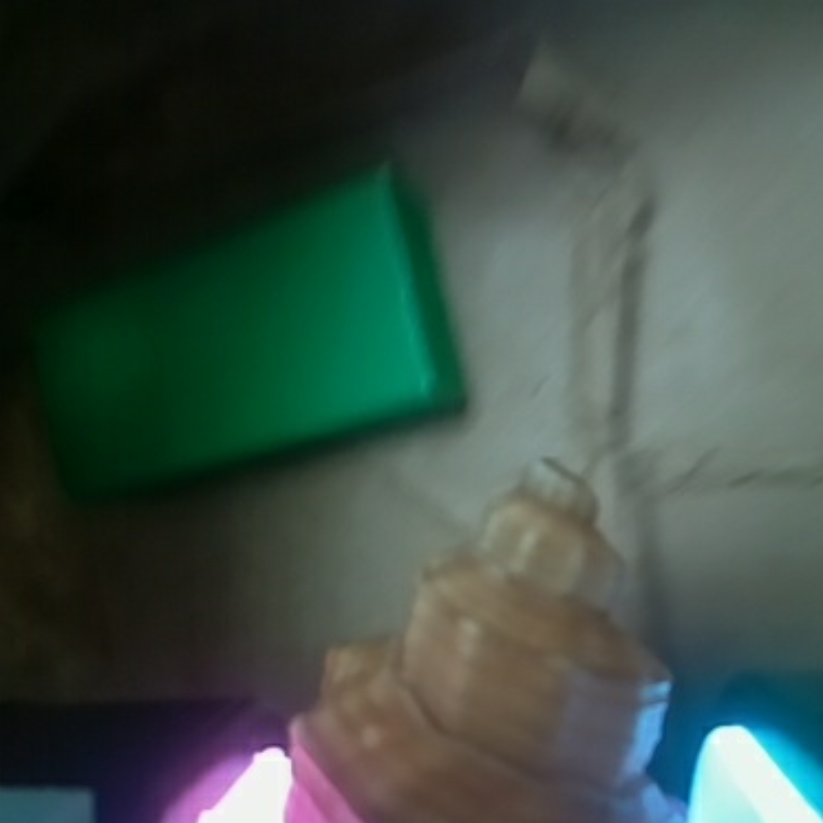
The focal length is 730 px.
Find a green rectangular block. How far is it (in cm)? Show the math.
Position in the image: (298, 334)
Edge pixels: (216, 243), (270, 452)
Size in pixels = sqrt((270 - 216)^2 + (452 - 243)^2) = 216 px
Physical size ≈ 3.0 cm
Depth = focal length * physical size / size in pixels = 730 * 3.0 / 216 = 10.1 cm
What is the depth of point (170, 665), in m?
0.120
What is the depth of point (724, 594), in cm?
9.9
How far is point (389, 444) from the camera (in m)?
0.109
